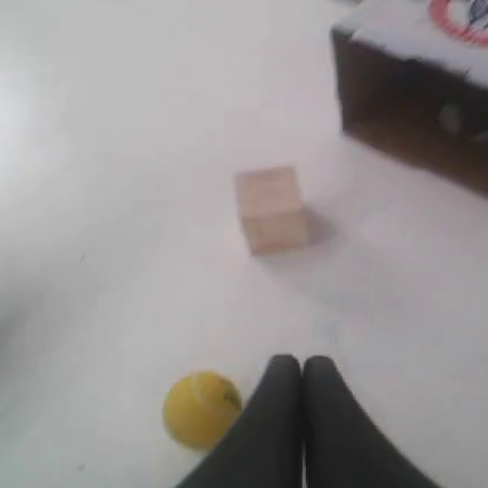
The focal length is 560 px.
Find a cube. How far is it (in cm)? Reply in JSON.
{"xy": [273, 209], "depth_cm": 51.1}
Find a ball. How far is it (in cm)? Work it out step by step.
Location: (199, 410)
Edges: (174, 439), (226, 378)
Apparent size = √((226 − 174)² + (439 − 378)²) = 80 px
Physical size ≈ 6.0 cm
Depth = focal length × physical size / apparent size = 560 × 6.0 / 80 = 42.0 cm
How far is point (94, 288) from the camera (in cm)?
54.6
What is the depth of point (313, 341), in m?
0.493
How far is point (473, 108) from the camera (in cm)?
64.5
